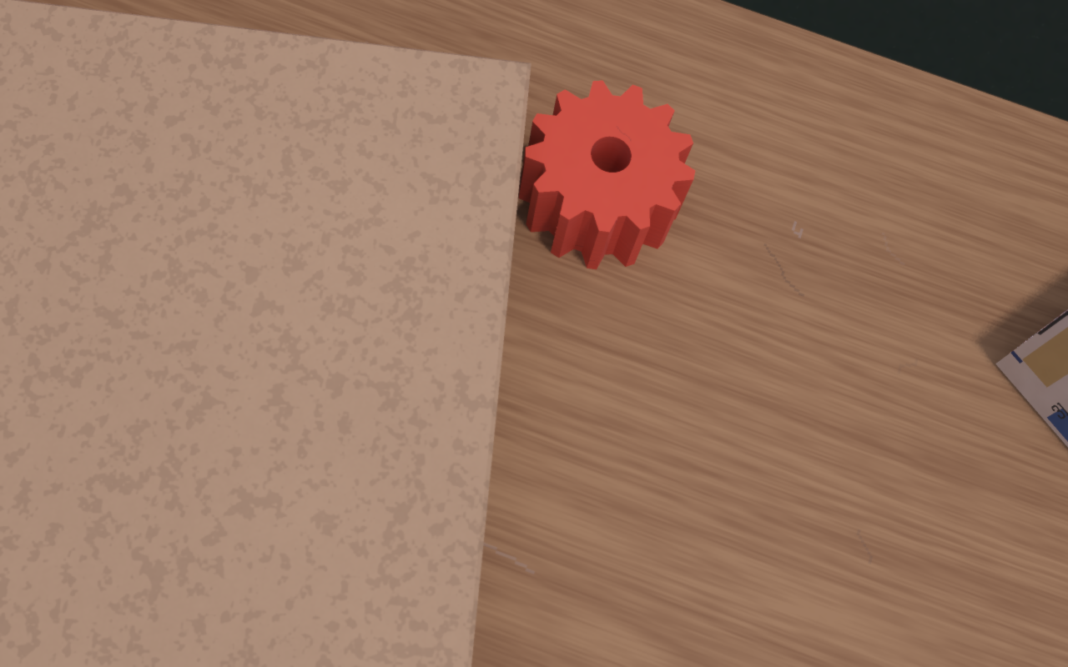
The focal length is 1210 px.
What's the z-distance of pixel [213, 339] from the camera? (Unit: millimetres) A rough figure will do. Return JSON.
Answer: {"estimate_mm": 216}
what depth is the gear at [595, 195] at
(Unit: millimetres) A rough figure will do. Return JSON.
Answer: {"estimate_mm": 240}
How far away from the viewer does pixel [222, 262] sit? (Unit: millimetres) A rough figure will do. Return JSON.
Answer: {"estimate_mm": 222}
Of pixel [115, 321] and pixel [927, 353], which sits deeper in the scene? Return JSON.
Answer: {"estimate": "pixel [927, 353]"}
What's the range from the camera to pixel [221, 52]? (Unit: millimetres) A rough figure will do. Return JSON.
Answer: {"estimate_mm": 237}
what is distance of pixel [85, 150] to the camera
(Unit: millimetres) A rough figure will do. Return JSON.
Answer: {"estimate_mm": 227}
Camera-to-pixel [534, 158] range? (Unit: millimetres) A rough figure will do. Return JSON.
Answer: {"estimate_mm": 242}
